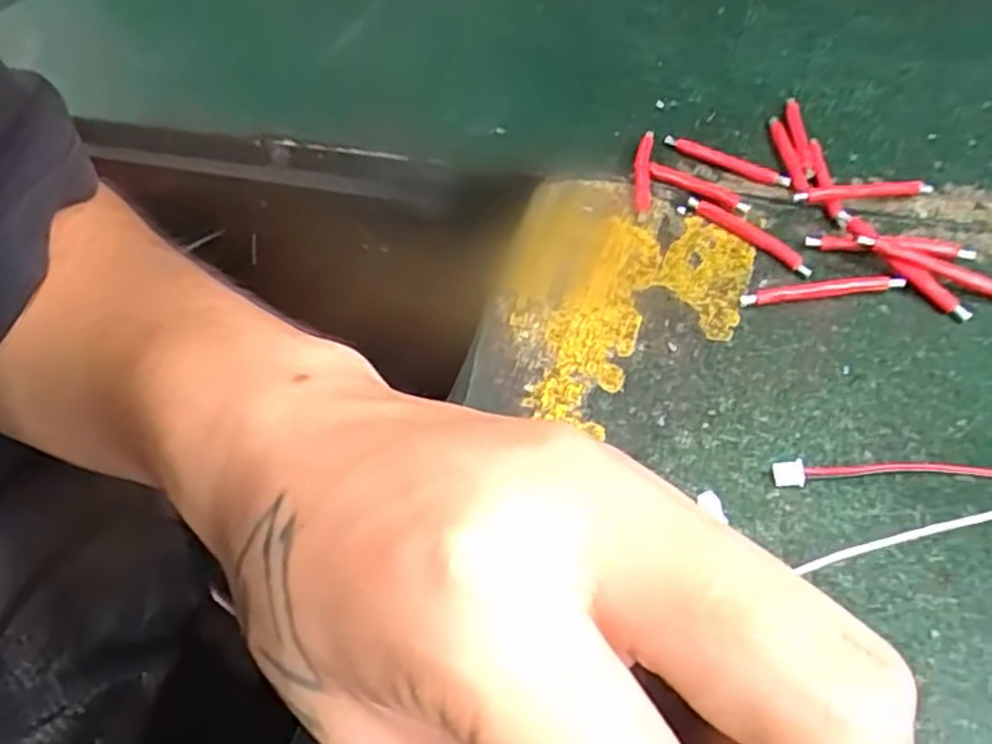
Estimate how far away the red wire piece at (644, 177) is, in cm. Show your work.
Edges: (645, 132), (641, 214)
Actual span ~ 3.6 cm
Span in pixels = sqrt((645 - 641)**2 + (214 - 132)**2) = 82 px
Focal length ~ 760 px
Distance from the camera = focal length * actual span / span in pixels = 760 * 3.6 / 82 = 33.4 cm
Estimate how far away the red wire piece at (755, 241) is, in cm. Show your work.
Edges: (687, 199), (810, 269)
Actual span ~ 5.7 cm
Span in pixels = sqrt((810 - 687)**2 + (269 - 199)**2) = 142 px
Distance from the camera = focal length * actual span / span in pixels = 760 * 5.7 / 142 = 30.5 cm
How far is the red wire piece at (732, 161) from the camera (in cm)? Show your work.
Edges: (663, 139), (790, 186)
Actual span ~ 6.0 cm
Span in pixels = sqrt((790 - 663)**2 + (186 - 139)**2) = 135 px
Distance from the camera = focal length * actual span / span in pixels = 760 * 6.0 / 135 = 33.8 cm
